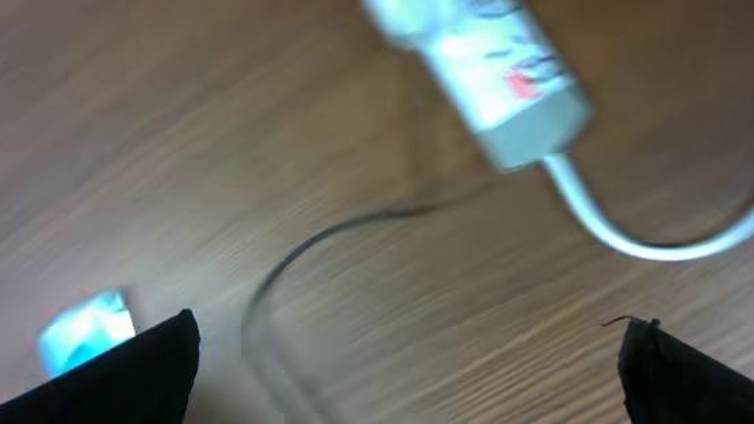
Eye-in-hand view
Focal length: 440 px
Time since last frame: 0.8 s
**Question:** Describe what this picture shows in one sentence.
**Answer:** A blurry view of a brown wood-grain surface with a white device trailing a white cable at the top, a thin dark cord-like line in the middle, a small pale blue and white item at the left, and two black gripper fingers at the bottom corners.

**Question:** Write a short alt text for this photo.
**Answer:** Black gripper fingers over a wood-grain surface with a white corded device and a small pale item.

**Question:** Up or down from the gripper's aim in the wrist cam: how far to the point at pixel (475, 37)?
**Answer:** 1.4 inches up

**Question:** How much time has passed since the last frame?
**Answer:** 0.8 s have passed since the last frame.

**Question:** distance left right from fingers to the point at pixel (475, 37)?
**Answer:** 1.7 inches to the right

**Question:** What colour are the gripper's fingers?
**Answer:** The gripper's fingers are black.

